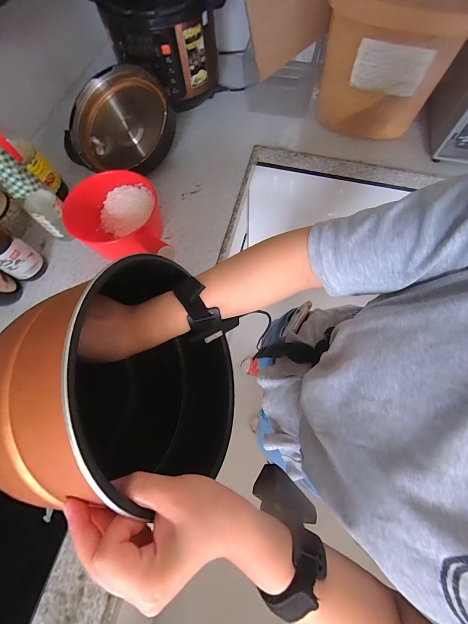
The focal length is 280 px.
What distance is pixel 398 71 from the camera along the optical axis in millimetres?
497

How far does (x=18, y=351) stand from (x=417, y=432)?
31.1cm

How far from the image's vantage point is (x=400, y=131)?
2.080 feet

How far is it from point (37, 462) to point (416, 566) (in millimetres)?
274

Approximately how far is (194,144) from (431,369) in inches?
29.81

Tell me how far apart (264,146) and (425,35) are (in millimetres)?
374

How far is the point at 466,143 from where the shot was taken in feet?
1.905

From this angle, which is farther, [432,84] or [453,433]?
[432,84]

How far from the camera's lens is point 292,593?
0.783ft

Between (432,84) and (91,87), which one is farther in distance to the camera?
(91,87)

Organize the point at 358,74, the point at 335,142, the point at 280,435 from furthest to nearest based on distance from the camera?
1. the point at 335,142
2. the point at 358,74
3. the point at 280,435

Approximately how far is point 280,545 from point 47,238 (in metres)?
0.703

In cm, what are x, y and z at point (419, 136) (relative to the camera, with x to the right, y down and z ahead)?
(47.2, -45.1, 64.5)

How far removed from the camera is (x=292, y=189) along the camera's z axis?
856 millimetres

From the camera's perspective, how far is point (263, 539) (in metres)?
0.243

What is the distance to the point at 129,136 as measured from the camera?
0.669 metres

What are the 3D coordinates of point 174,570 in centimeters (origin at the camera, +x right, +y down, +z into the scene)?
(-3.7, 16.1, 20.1)

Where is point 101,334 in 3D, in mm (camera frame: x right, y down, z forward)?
(-138, 19, 306)

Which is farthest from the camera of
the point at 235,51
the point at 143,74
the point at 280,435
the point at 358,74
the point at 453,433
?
the point at 235,51

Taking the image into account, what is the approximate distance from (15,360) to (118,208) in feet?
1.505

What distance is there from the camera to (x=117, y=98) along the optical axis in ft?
2.100

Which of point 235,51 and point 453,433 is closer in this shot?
point 453,433

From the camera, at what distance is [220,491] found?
24.2cm
